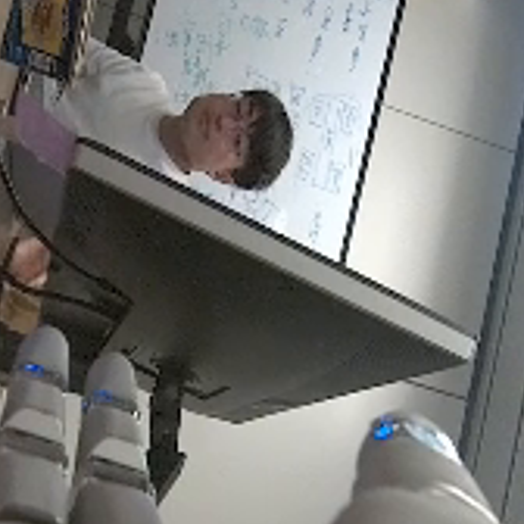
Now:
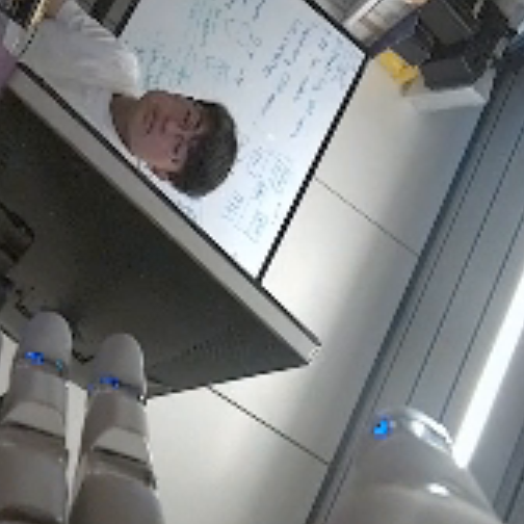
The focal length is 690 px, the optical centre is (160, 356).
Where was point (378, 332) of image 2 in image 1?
[489, 240]
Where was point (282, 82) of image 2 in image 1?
[325, 19]
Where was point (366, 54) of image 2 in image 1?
out of view
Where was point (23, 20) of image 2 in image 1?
[62, 75]
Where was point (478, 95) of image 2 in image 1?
out of view
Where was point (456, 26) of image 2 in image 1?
out of view
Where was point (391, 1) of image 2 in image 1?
out of view
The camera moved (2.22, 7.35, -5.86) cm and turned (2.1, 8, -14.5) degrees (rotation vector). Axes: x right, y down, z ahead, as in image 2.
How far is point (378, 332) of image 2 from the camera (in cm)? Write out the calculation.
Same point in image 1: (489, 240)
Lens distortion: small, but non-square pixels can throw off triangulation
Depth: about 276.2 cm
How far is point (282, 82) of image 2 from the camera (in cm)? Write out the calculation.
Same point in image 1: (325, 19)
Lens distortion: small, but non-square pixels can throw off triangulation
Depth: about 240.1 cm
